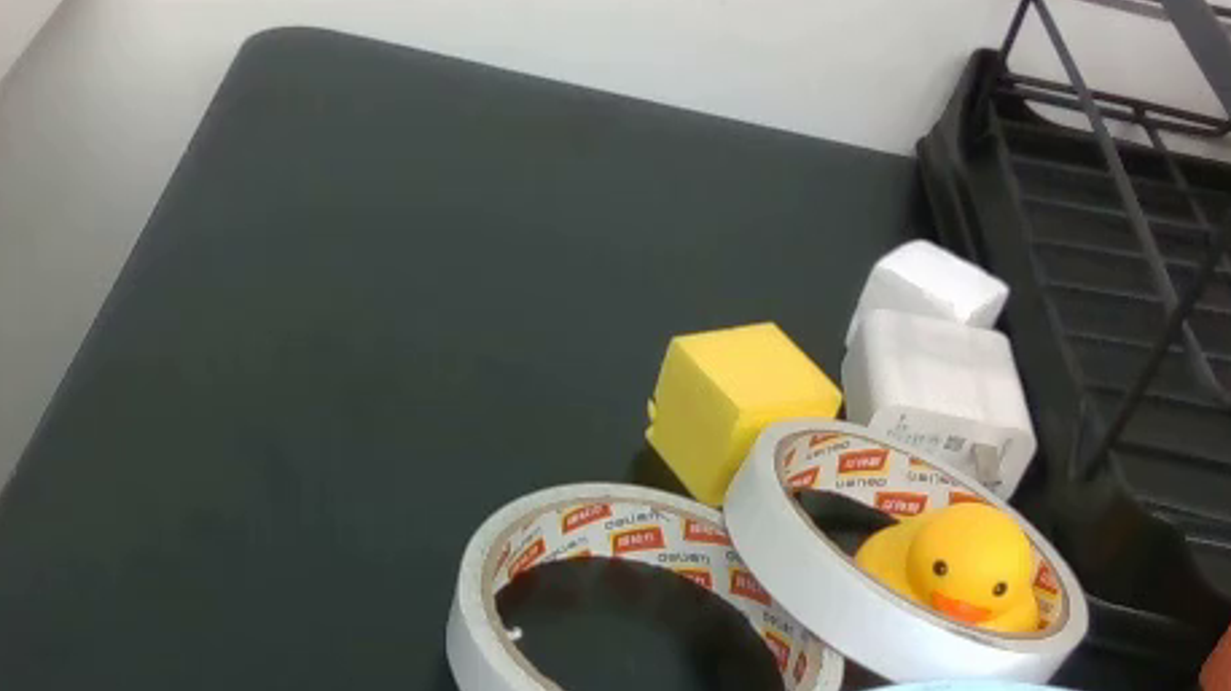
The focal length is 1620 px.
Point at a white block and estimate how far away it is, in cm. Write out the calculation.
Position in the image: (931, 383)
Edges: (854, 340), (1032, 431)
Apparent size = sqrt((1032 - 854)^2 + (431 - 340)^2) = 200 px
True size ≈ 5.9 cm
Depth = focal length * true size / apparent size = 1620 * 5.9 / 200 = 47.8 cm
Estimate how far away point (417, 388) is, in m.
0.488
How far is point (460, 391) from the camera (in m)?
0.491
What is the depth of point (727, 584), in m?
0.432
